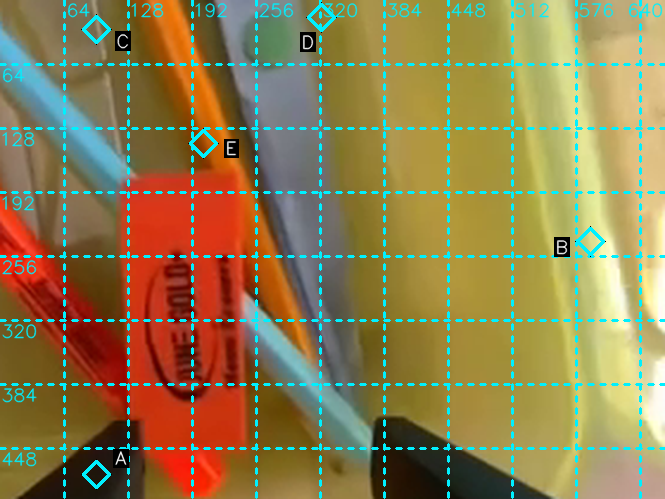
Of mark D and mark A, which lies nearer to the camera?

mark A

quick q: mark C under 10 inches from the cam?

yes

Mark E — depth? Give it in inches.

approximately 5.6 inches

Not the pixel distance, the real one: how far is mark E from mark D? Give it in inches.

approximately 1.4 inches

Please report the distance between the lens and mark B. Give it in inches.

approximately 5.3 inches

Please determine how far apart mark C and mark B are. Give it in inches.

approximately 3.7 inches

